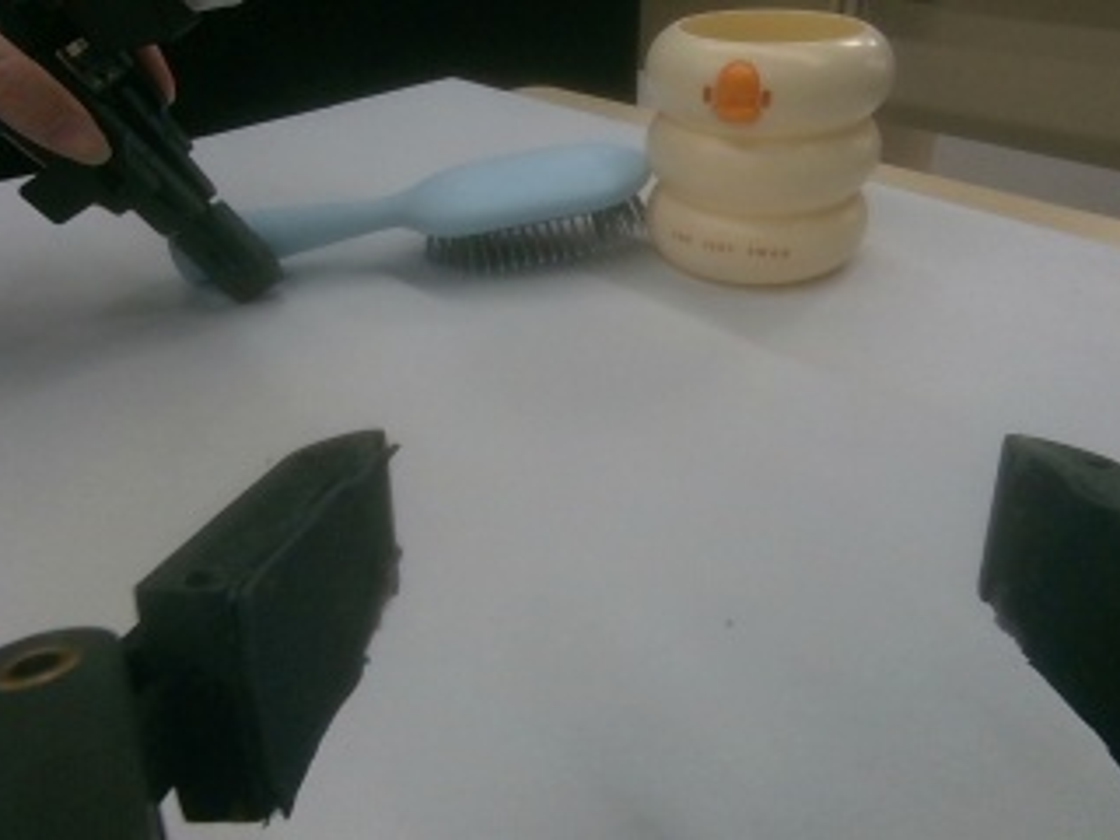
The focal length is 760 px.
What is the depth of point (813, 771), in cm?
16.0
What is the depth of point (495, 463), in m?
0.247
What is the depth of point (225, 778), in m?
0.067
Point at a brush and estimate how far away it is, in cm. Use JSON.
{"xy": [519, 211], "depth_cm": 34.5}
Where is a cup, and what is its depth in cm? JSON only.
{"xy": [764, 78], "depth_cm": 28.5}
